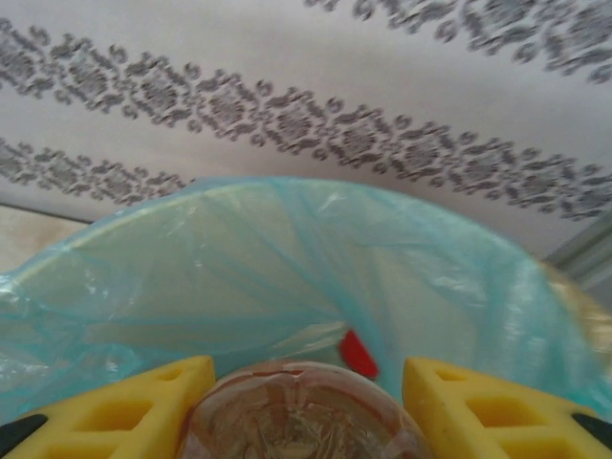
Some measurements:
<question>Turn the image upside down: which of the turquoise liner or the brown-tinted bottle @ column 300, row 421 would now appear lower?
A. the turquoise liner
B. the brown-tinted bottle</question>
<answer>A.</answer>
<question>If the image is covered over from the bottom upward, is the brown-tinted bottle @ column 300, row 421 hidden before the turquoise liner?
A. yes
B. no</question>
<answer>A.</answer>
